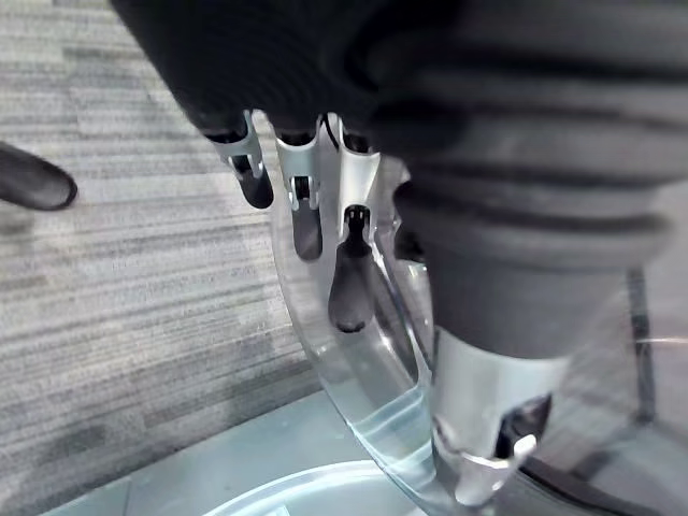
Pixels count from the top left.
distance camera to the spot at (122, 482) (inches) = 17
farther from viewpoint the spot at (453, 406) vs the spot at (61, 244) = spot at (61, 244)
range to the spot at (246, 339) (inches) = 21
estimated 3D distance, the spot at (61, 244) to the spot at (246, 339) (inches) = 11
